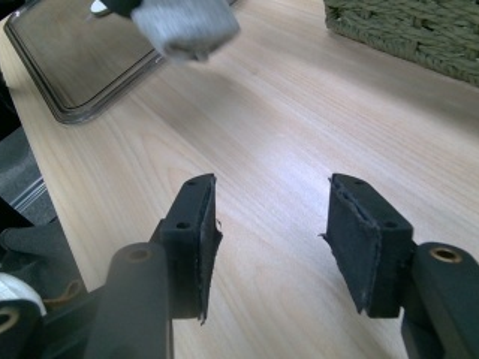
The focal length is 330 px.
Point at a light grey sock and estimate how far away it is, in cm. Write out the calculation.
Location: (186, 26)
Edges: (141, 30), (238, 30)
Apparent size = 238 - 141 = 97 px
Real size ≈ 4.8 cm
Depth = focal length · real size / apparent size = 330 · 4.8 / 97 = 16.3 cm
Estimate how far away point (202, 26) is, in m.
0.154
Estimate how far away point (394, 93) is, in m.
0.162
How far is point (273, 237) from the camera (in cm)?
14.5
